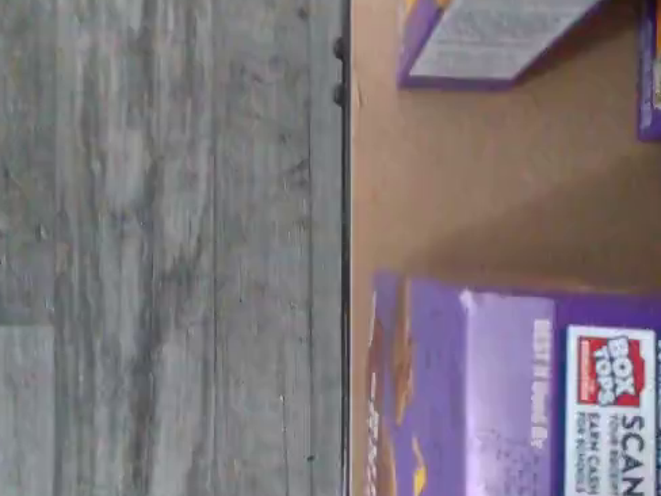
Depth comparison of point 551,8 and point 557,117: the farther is point 557,117.
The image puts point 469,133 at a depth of 34.3 cm.
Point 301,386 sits 40.4 cm from the camera.
